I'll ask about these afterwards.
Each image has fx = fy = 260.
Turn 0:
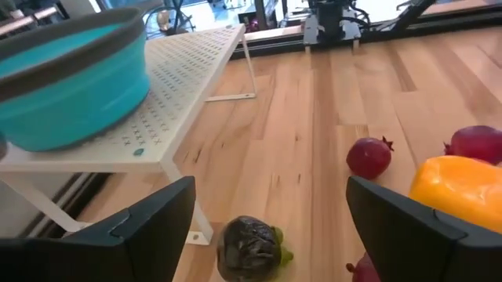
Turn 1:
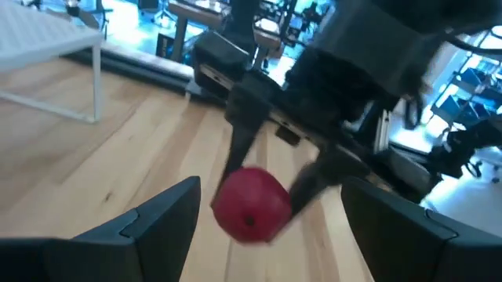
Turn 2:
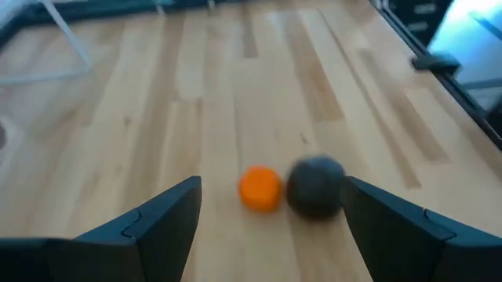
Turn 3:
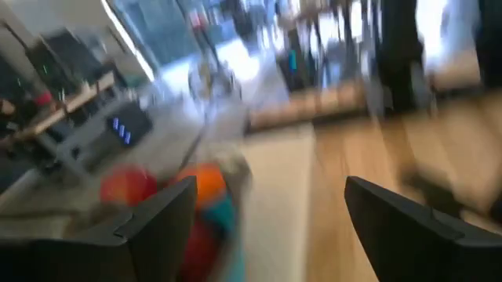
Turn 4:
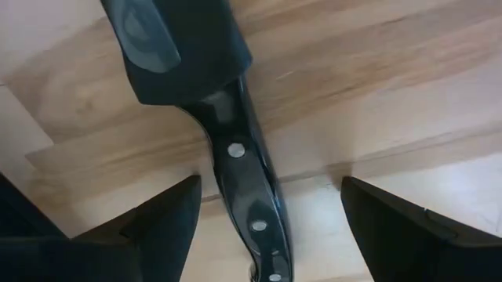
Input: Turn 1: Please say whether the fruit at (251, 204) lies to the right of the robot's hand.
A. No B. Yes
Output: A
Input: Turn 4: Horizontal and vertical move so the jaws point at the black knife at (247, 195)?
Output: 1.2cm to the left, then 0.1cm down.
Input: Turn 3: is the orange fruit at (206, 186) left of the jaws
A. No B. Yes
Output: B
